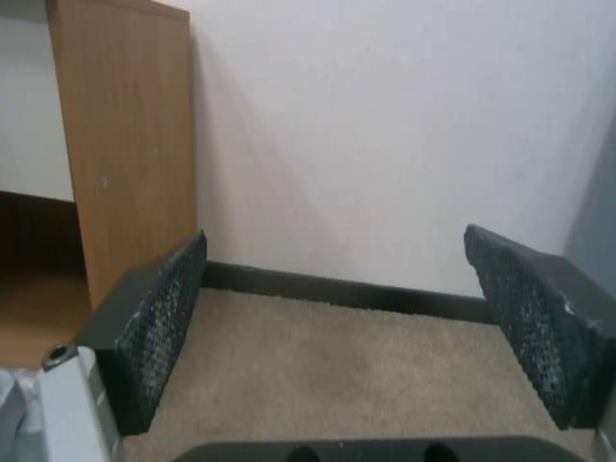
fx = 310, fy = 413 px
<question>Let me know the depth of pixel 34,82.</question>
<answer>0.302 m</answer>
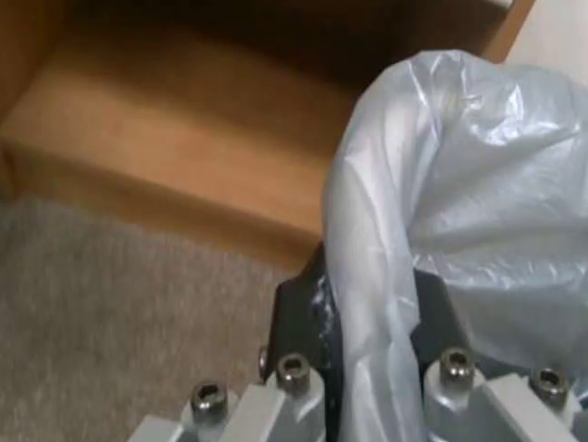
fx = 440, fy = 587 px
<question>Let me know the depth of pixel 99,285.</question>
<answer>0.429 m</answer>
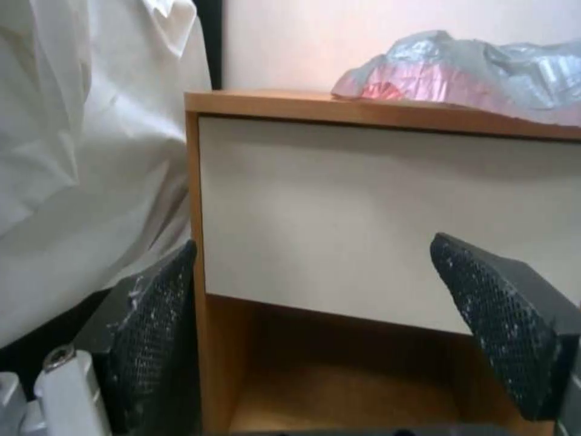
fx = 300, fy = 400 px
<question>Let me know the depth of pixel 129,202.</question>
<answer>0.302 m</answer>
